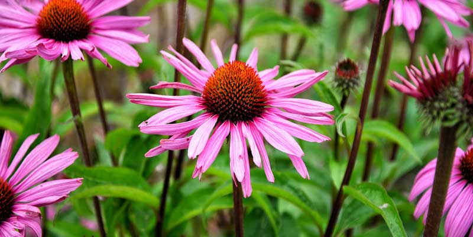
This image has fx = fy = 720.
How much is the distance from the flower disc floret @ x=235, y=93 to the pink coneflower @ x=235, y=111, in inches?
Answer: 0.4 in
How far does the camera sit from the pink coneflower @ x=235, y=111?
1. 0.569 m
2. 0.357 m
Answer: 2
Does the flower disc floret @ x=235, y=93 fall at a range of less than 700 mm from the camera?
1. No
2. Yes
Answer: 2
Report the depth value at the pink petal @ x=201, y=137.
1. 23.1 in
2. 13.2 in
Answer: 2
